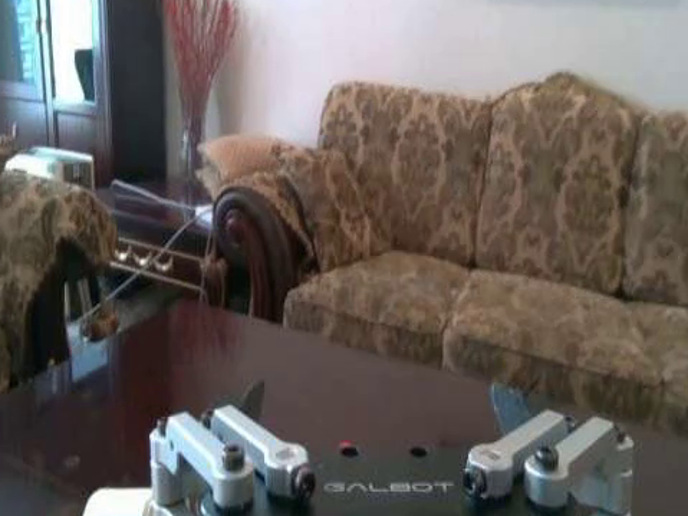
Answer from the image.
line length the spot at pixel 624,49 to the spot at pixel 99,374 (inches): 85
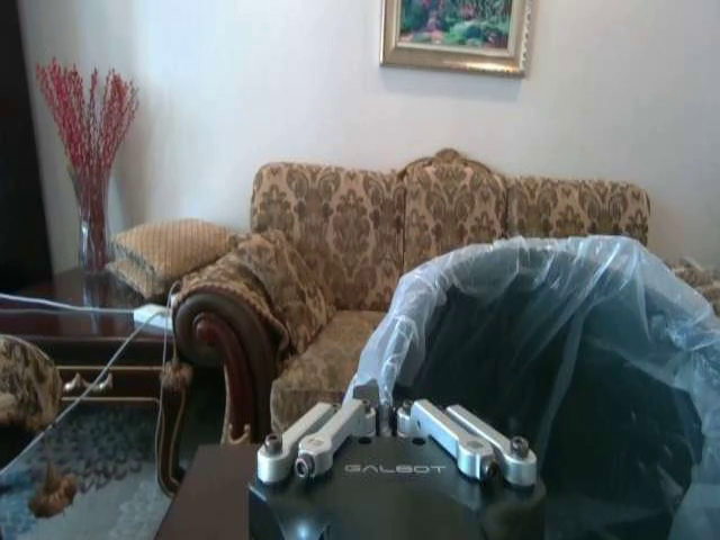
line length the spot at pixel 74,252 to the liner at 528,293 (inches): 99
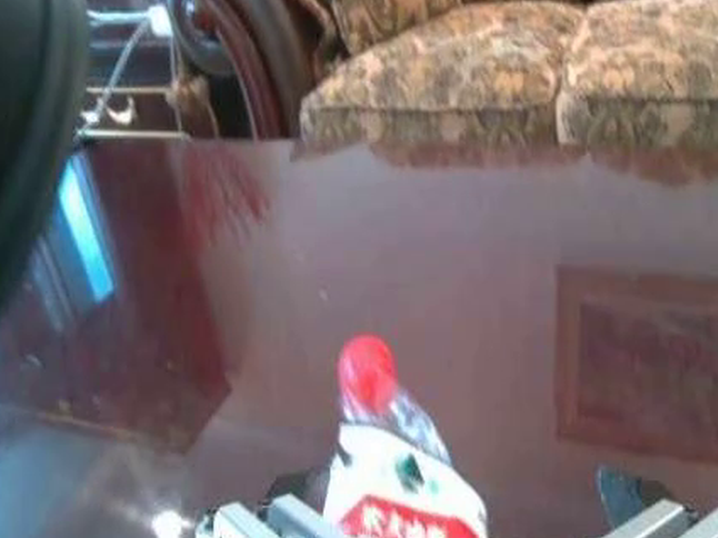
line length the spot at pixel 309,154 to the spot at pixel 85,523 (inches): 19
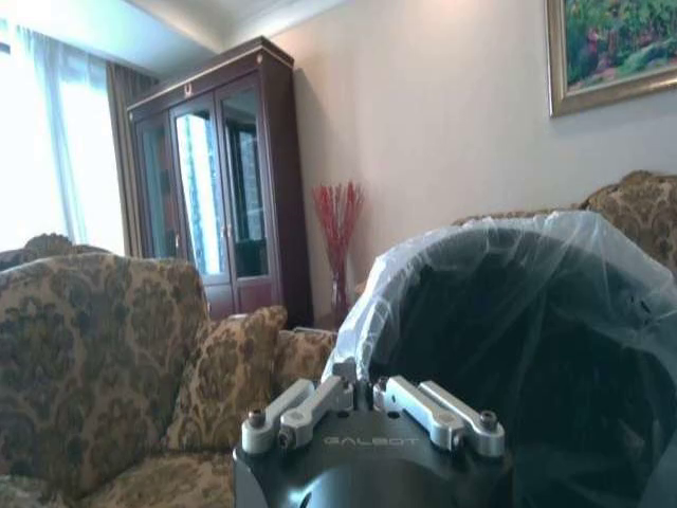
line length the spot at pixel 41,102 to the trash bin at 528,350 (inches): 142
